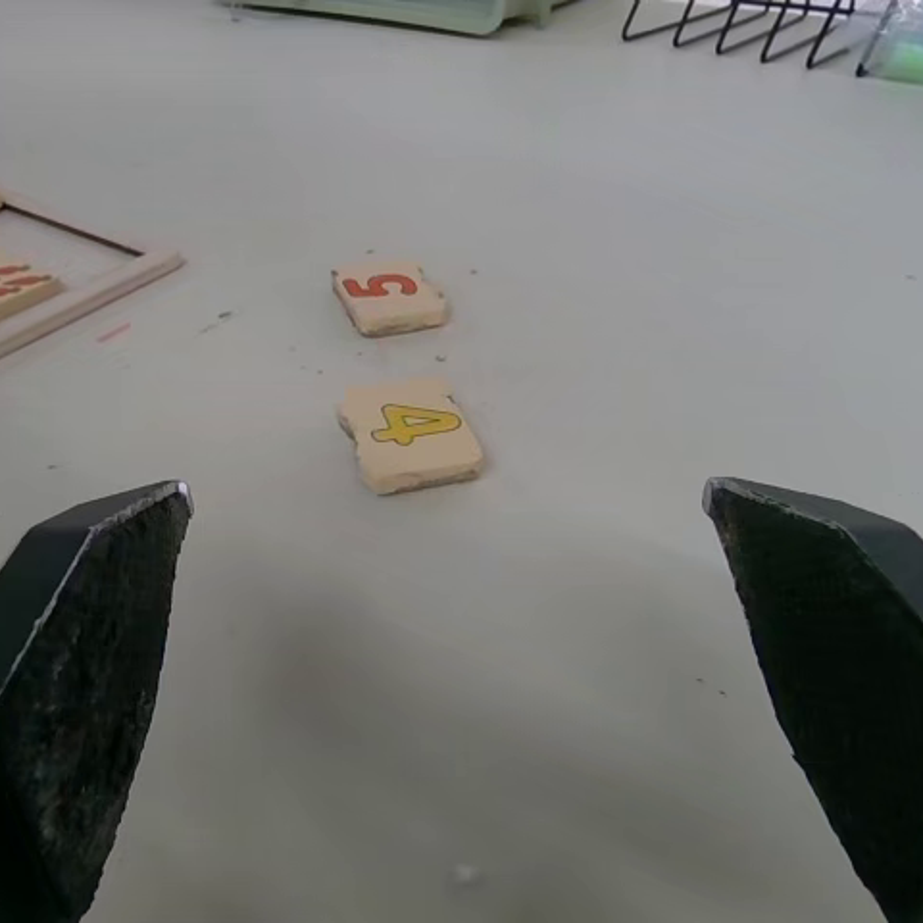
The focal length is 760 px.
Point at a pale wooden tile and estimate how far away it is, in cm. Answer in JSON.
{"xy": [416, 443], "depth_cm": 16.8}
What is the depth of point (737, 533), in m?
0.09
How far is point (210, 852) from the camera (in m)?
0.10
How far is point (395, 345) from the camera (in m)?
0.21
